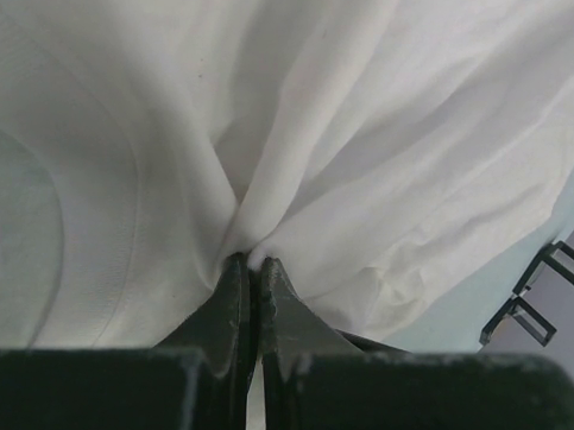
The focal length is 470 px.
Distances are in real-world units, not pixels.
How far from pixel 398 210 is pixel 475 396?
0.21 metres

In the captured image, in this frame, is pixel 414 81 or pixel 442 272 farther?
pixel 442 272

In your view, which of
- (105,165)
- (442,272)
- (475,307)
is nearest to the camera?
(105,165)

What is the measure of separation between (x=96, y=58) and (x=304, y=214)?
0.11 meters

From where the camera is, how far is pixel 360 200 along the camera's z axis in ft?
0.69

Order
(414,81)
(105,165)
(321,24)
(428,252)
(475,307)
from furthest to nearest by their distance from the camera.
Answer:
(475,307)
(428,252)
(414,81)
(321,24)
(105,165)

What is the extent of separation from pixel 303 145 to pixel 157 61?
2.46 inches

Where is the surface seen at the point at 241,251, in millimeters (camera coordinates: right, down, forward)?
(-15, 12, 157)

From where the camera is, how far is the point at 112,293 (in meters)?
0.14

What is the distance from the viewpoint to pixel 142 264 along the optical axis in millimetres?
140

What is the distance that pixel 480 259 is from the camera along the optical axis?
42.0 centimetres

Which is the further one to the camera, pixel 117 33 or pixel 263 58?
pixel 263 58

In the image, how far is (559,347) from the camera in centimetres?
83.1

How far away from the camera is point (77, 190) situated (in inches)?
4.32

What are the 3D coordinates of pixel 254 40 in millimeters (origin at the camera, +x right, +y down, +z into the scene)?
(-9, -47, 124)

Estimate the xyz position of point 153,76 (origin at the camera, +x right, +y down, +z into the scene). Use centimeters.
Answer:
(-2.9, -3.0, 9.9)

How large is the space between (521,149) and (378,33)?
0.802 ft

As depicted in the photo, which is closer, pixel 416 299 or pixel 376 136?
pixel 376 136

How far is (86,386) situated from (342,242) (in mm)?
191

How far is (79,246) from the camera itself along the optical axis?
11.9cm

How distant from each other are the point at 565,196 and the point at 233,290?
1.884 feet

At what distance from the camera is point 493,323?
0.71m

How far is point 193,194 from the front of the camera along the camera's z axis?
13.3 cm
